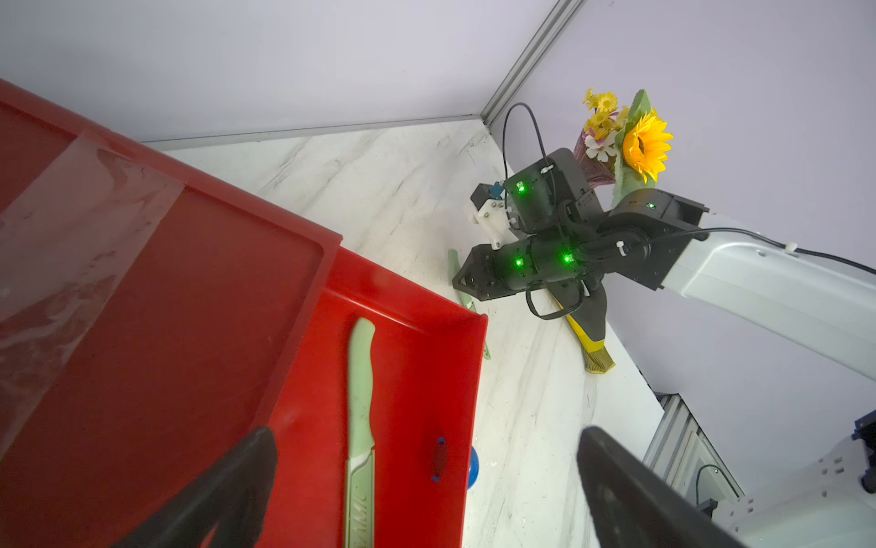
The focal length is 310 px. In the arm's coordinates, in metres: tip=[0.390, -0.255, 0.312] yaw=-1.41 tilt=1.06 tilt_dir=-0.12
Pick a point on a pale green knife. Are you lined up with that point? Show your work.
Pale green knife: at (360, 375)
Where the gripper would land if lowered vertically: (336, 453)
Offset right in the picture ≈ 0.008 m
Offset up in the picture ≈ 0.046 m
Picture right, in the arm's axes = (cos(yaw), sin(yaw)) = (cos(-1.41), sin(-1.41)) = (0.160, -0.987)
Picture up, in the arm's axes = (-sin(yaw), cos(yaw)) = (0.987, 0.160)
Move = offset right × picture right + offset up × picture up = 0.008 × (0.160, -0.987) + 0.046 × (0.987, 0.160) = (0.047, -0.001) m
Target = tip + move = (0.390, -0.255) + (0.047, -0.001) = (0.437, -0.256) m
Distance to move = √(0.047² + (-0.001)²) = 0.047 m
Lined up (within 0.02 m)? 0.047 ≥ 0.02, so no
